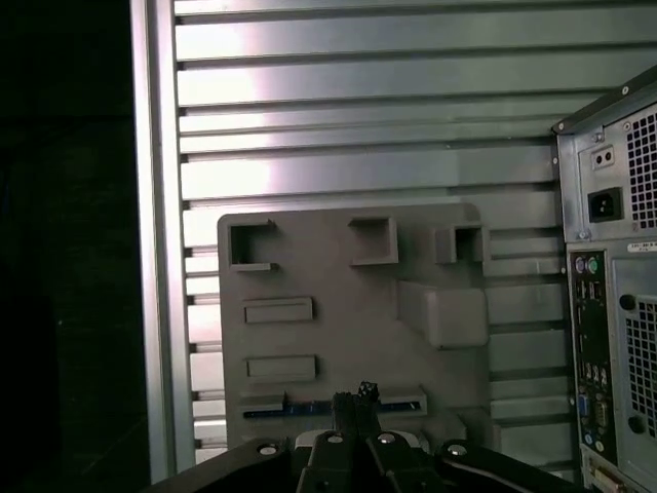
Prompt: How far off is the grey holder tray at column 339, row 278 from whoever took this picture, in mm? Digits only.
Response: 334

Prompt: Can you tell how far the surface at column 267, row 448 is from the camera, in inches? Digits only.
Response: 4.2

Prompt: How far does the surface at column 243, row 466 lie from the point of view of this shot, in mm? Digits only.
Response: 97

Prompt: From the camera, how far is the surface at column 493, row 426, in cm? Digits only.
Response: 30.1

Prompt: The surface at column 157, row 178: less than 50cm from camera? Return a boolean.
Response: True

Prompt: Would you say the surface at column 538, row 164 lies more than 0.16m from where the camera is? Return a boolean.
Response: True

